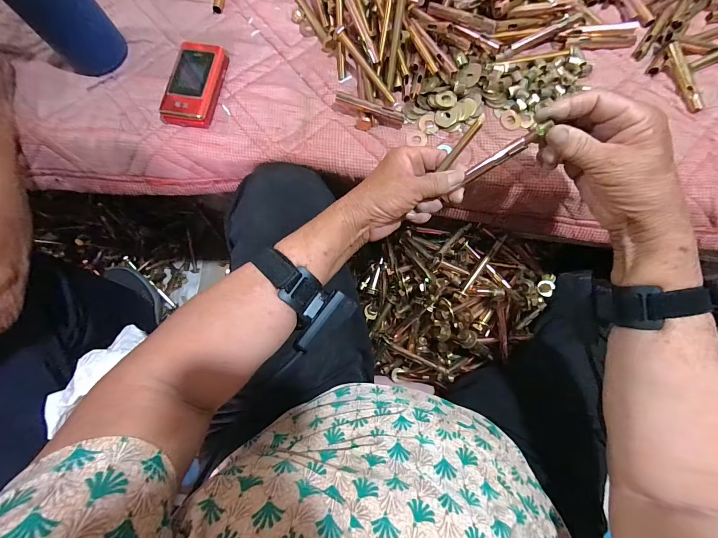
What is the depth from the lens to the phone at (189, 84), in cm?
38.4
